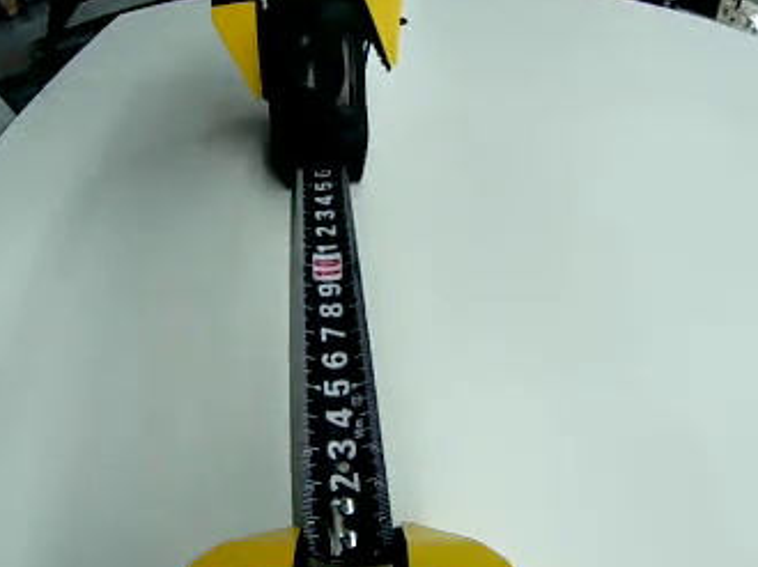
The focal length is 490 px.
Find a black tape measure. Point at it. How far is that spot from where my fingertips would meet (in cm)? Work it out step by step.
Where the fingertips would meet: pixel (355, 524), depth ≈ 12.5 cm
Black tape measure: pixel (345, 517), depth ≈ 11.4 cm
Ahead = object depth - fingertip depth = 11.4 - 12.5 = -1.1 cm
Right of the fingertips ≈ -0.3 cm
Down from the fingertips ≈ -0.8 cm
Distance = √(ahead² + right² + down²) = √((-1.1)² + (-0.3)² + (-0.8)²) = 1.4 cm
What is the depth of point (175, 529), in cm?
13.0
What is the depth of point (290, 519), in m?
0.13
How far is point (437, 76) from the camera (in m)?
0.30
